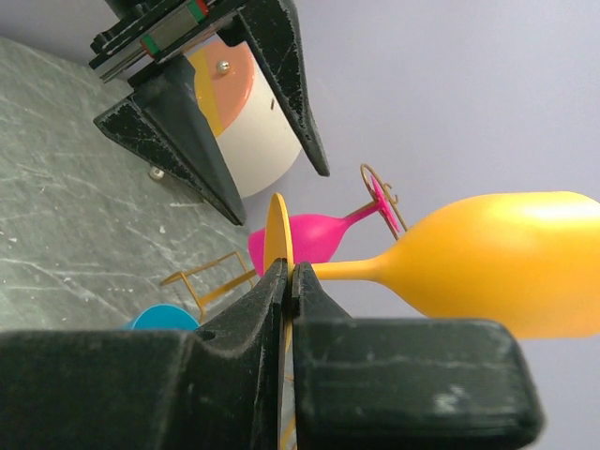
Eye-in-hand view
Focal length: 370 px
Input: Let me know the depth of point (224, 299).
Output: ~64.6 centimeters
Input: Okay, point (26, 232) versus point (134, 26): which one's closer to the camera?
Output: point (134, 26)
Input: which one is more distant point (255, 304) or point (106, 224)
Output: point (106, 224)
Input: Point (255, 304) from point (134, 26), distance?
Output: ~12.3 centimeters
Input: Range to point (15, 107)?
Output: ~47.5 centimeters
